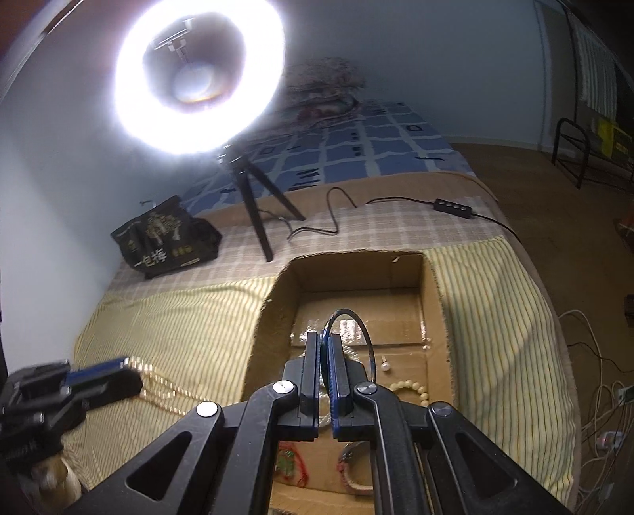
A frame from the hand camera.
> Tell me the distance between the camera and the spot at pixel <228, 427>. No need to be exact.
Its depth is about 61 millimetres.
> How much more remote from the camera is the spot at pixel <386, 99> than the spot at pixel <327, 225>? No need to be exact.
Something like 746 millimetres.
> How far from the camera would you say the spot at pixel <220, 200> is? No need to be exact.
The depth is 666 millimetres.
> Need depth of the spot at pixel <388, 116> from the camera. No need to be exact.
Around 922 millimetres.
> How far away from the viewer does the spot at pixel <134, 374> sit? No need to be exact.
That's 97 millimetres.
> I want to know how far the spot at pixel <334, 473> is from the spot at pixel <386, 99>. No need to be exact.
About 1673 millimetres.
> Compute the depth of the spot at pixel <334, 473> in camera coordinates. No need to be exact.
Close to 176 millimetres.
> How far is the spot at pixel <134, 374> from the spot at pixel <220, 200>? No need to be exact.
Around 663 millimetres.
